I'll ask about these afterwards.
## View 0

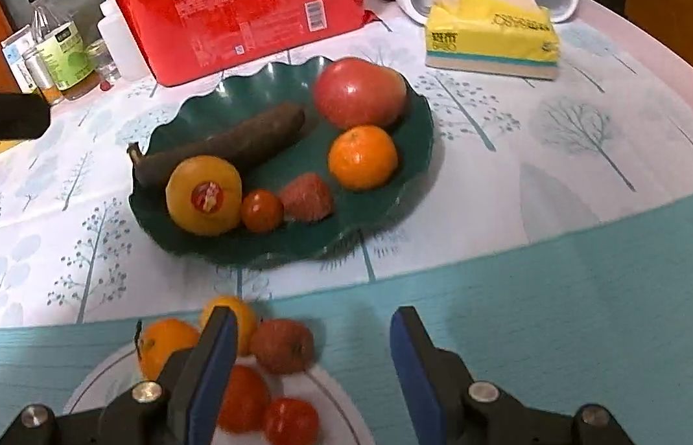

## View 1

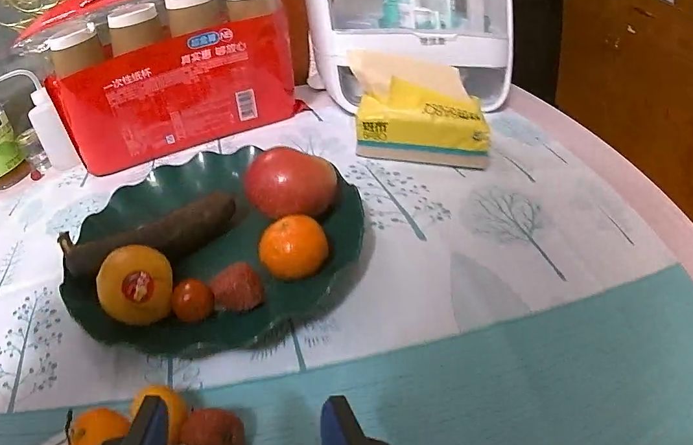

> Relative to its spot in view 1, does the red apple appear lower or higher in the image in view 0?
higher
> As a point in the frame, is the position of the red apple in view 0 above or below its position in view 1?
above
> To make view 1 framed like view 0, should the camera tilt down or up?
down
